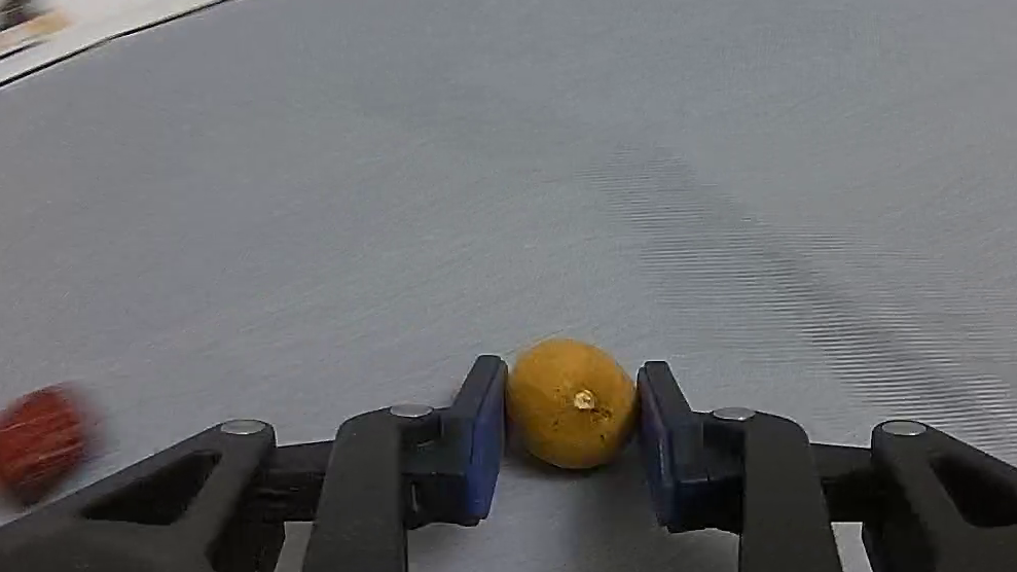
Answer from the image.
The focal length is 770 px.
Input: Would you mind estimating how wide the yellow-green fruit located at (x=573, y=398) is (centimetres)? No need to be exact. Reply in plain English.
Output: The real width of the yellow-green fruit located at (x=573, y=398) is roughly 2 cm.
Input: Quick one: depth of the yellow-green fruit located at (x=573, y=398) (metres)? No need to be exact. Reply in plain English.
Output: The yellow-green fruit located at (x=573, y=398) appears at a camera distance of 0.13 m.
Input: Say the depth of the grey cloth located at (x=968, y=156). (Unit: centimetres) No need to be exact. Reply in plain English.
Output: From the lens, the grey cloth located at (x=968, y=156) is about 24 cm away.
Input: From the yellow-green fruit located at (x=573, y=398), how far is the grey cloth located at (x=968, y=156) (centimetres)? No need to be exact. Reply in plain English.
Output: The distance from the yellow-green fruit located at (x=573, y=398) to the grey cloth located at (x=968, y=156) is 18 cm.
